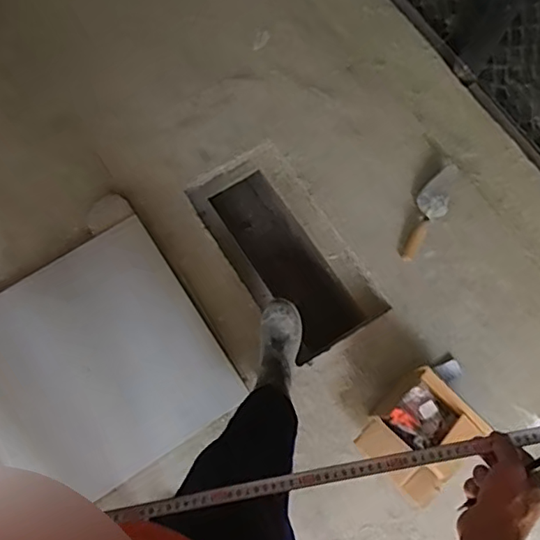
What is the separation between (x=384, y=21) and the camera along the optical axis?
181.8 centimetres

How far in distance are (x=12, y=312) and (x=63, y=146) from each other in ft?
1.721

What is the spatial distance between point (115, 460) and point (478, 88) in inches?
62.23

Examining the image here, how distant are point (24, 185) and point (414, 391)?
1272mm

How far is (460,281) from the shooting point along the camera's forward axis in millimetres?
1493

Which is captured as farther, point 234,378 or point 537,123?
point 537,123

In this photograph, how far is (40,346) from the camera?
4.798 feet

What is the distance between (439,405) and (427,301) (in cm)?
30.0

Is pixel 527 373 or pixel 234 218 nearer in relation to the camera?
pixel 527 373

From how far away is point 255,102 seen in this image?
1.685 m

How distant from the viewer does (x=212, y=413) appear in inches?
54.61

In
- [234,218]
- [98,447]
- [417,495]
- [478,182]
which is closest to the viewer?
[417,495]

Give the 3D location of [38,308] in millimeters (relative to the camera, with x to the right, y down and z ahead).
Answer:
(-640, 105, 1481)

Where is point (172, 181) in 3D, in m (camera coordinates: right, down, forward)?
(-0.285, -0.261, 1.575)

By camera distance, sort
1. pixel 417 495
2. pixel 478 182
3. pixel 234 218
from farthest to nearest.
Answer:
pixel 234 218 → pixel 478 182 → pixel 417 495

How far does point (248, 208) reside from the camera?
1.941m

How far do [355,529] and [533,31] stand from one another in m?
1.411

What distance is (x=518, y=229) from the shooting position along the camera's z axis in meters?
1.567

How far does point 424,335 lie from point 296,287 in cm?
49.5

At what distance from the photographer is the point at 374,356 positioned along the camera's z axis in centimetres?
143.4

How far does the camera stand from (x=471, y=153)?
1.663 metres

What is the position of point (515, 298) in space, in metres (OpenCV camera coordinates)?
(0.679, 0.080, 1.484)
